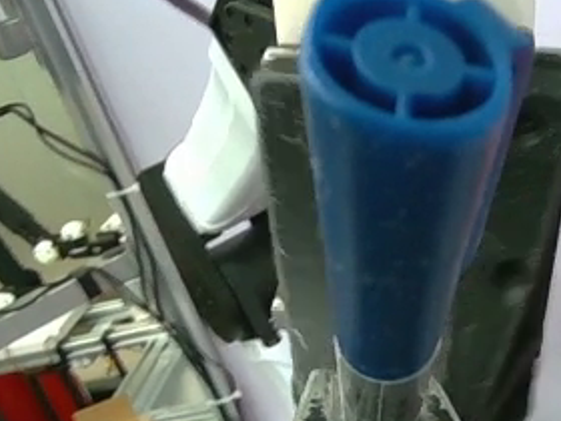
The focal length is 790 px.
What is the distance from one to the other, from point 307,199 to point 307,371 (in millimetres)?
40

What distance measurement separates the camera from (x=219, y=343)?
847mm

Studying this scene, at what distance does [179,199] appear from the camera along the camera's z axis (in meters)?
0.490

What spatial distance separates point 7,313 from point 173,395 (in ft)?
1.348

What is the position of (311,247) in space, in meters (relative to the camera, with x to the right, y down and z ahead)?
(0.007, 0.009, 0.178)

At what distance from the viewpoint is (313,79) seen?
53mm

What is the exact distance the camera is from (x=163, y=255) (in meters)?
0.798

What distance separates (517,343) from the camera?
0.192 metres

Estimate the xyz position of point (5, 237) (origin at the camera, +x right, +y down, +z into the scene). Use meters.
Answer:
(-0.442, 0.048, 1.352)

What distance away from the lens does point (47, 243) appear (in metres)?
1.319

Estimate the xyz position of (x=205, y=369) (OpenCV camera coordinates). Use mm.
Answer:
(-79, 170, 843)

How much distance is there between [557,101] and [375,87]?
0.386ft

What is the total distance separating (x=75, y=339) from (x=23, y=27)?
739 millimetres

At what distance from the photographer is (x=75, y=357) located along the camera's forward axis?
138.6 centimetres

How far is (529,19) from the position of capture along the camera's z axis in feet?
0.577

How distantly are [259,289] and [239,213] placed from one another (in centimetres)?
5.7

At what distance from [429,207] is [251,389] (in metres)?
0.834

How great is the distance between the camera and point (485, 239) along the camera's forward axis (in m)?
0.165
